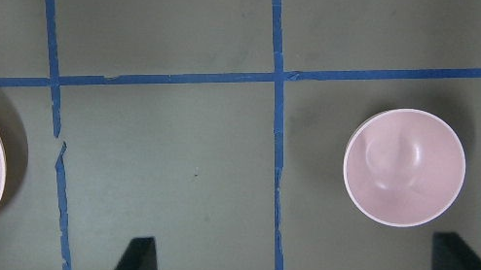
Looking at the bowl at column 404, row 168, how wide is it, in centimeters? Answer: 11.9
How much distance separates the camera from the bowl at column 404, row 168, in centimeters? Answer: 49.3
